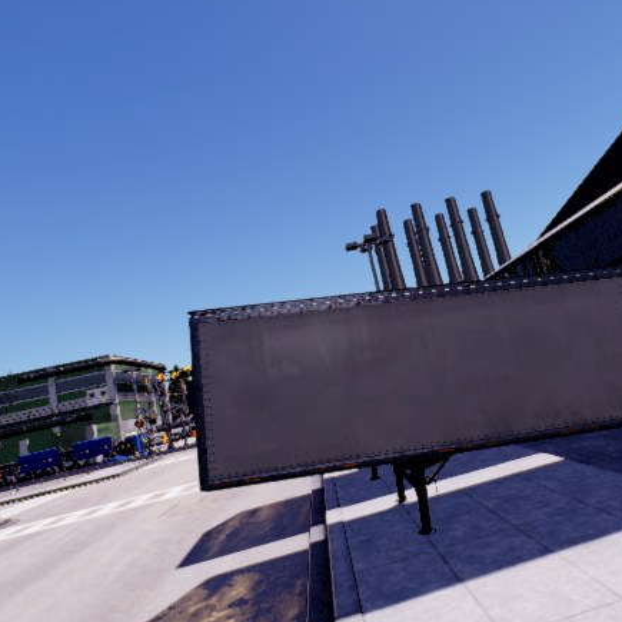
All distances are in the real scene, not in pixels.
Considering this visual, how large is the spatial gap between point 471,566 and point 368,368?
3204mm

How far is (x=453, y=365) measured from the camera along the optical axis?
763cm

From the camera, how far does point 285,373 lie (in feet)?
25.1

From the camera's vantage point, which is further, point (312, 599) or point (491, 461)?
point (491, 461)

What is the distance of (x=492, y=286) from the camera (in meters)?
7.85

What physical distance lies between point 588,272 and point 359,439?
517cm

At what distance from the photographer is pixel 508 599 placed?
4.77 metres

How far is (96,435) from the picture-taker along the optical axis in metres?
64.1

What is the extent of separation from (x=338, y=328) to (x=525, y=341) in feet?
10.8

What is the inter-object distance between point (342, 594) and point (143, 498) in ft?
59.6

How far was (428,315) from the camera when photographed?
7.79m

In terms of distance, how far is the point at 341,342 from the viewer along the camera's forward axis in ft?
25.4

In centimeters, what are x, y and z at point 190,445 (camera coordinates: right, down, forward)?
(-1268, 1459, 5162)

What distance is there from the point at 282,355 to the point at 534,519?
15.4ft

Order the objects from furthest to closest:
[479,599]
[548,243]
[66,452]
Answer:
1. [66,452]
2. [548,243]
3. [479,599]

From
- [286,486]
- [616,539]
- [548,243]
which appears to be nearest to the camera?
[616,539]

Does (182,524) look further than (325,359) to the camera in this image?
Yes

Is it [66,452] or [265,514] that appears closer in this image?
[265,514]

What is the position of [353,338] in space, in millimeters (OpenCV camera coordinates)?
(758, 471, 7747)

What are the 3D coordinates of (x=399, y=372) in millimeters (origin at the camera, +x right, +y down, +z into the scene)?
(1524, 1049, 7630)

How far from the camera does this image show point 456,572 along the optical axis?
5717 mm

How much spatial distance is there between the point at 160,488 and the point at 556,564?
21.9m

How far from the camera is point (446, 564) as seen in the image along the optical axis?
19.8ft
